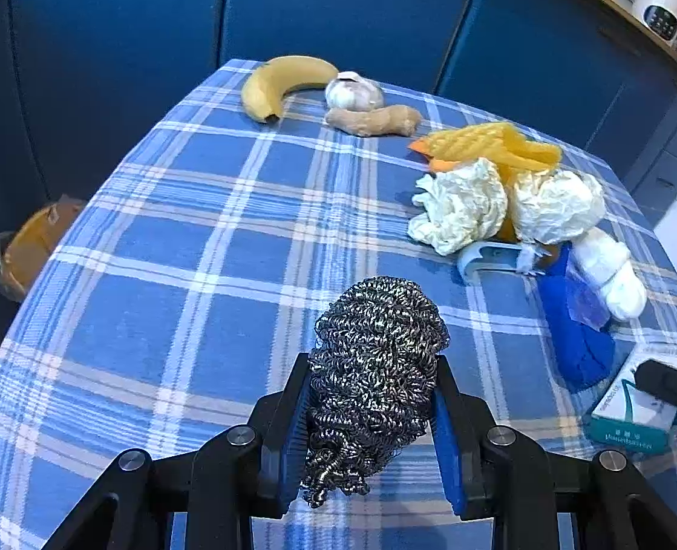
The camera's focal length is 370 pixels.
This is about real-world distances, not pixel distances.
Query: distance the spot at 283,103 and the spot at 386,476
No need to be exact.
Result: 0.33 meters
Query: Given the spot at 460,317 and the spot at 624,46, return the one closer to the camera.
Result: The spot at 460,317
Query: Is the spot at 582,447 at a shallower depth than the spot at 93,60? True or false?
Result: True
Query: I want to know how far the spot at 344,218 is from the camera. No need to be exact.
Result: 0.24 meters
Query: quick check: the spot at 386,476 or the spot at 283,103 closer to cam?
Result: The spot at 386,476
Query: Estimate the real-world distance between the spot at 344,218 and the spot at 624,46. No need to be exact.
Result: 0.81 meters
